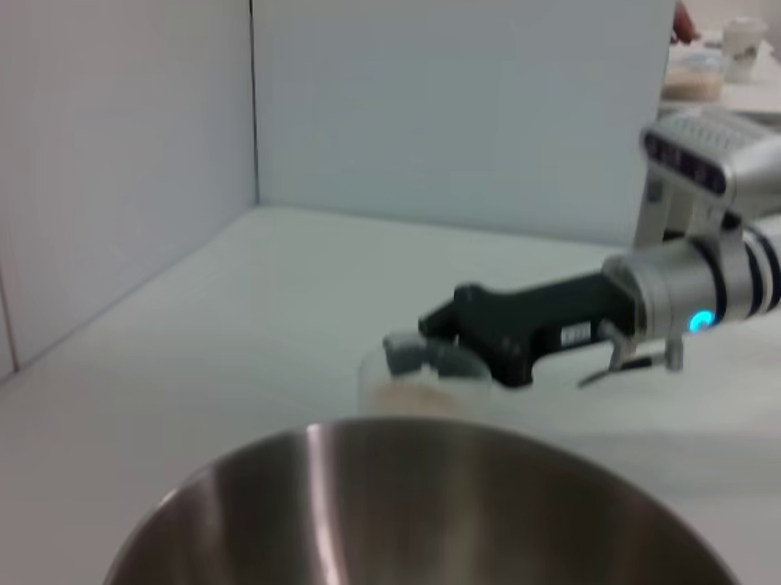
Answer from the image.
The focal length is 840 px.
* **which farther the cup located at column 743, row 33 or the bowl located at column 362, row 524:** the cup
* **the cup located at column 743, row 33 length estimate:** 13.1 cm
